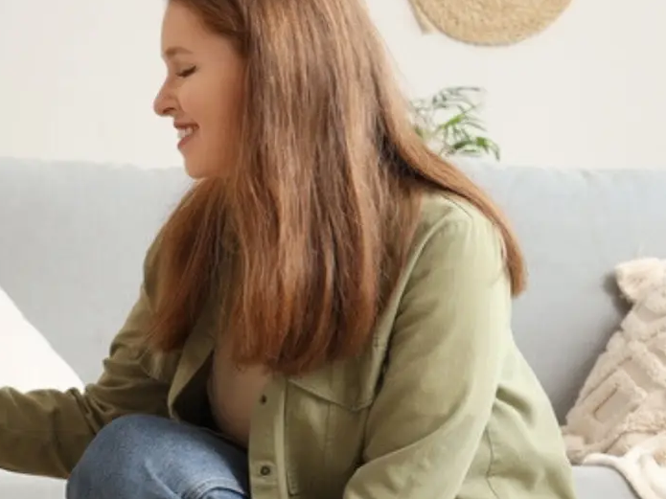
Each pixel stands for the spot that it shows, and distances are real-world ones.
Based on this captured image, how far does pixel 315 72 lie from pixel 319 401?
12.3 inches

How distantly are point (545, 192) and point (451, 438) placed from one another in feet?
4.97

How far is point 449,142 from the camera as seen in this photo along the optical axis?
387 cm

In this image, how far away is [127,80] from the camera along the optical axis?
396cm

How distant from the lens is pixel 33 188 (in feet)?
9.41

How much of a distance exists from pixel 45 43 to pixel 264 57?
239cm

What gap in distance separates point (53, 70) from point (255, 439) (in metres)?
2.41

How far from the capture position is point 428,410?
1610 millimetres

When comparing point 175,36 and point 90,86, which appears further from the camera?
point 90,86

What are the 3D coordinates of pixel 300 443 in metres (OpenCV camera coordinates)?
(-0.03, 0.19, 1.68)

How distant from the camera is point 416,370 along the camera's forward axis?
1627 mm

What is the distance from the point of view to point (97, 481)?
1.69 m

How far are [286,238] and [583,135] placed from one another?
254cm

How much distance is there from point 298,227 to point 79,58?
2.42 m

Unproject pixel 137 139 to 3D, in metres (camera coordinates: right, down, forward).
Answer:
(-0.44, -0.25, 3.95)

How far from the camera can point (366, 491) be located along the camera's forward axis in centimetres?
160

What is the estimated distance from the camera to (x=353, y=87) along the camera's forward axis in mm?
1684

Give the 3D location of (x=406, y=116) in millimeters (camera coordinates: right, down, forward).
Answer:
(72, -131, 1755)

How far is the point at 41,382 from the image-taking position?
2491 mm
